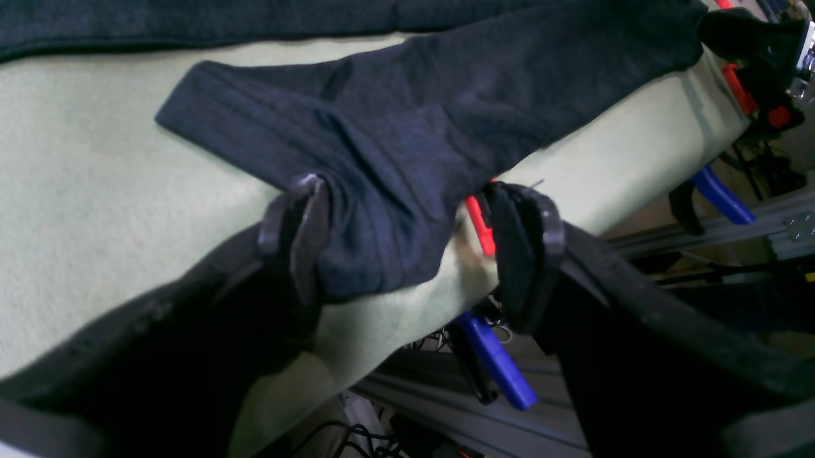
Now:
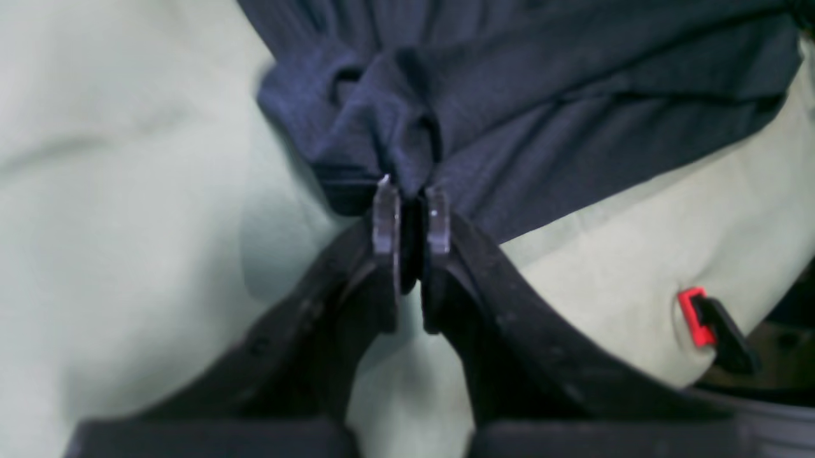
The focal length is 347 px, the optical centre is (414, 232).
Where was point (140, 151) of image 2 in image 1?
out of view
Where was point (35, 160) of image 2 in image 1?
out of view
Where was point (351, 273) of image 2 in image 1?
on the gripper
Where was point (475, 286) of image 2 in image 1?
on the gripper
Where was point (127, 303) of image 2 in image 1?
out of view
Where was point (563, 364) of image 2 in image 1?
on the gripper
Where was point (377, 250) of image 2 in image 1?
on the gripper
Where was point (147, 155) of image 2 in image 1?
out of view
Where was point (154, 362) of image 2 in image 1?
out of view
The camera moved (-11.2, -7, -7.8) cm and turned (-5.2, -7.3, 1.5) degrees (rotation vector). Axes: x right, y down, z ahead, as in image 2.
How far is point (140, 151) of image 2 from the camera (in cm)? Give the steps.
In image 1: out of view, so can't triangulate
Depth ≈ 13.8 cm
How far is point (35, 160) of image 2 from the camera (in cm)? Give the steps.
In image 1: out of view, so can't triangulate
Depth ≈ 12.7 cm
